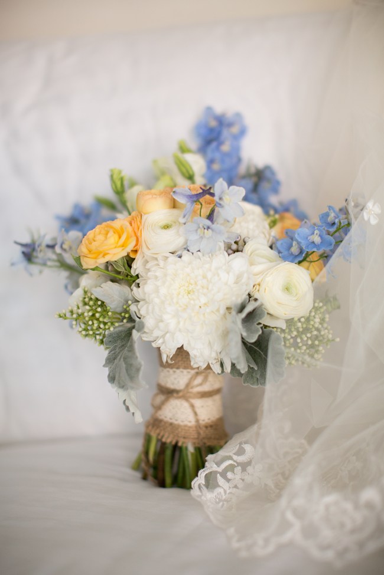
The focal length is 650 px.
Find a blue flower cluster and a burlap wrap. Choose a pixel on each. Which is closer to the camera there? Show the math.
Blue flower cluster: at (220, 144), depth ≈ 75.3 cm
Burlap wrap: at (188, 404), depth ≈ 64.8 cm
Depths: 64.8 < 75.3
Closer: burlap wrap
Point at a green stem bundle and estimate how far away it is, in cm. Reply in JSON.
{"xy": [172, 462], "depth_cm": 66.2}
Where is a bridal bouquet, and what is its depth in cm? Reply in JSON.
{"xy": [197, 288], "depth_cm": 55.2}
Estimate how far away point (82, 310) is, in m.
0.600
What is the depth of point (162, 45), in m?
0.776
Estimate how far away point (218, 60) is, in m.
0.769
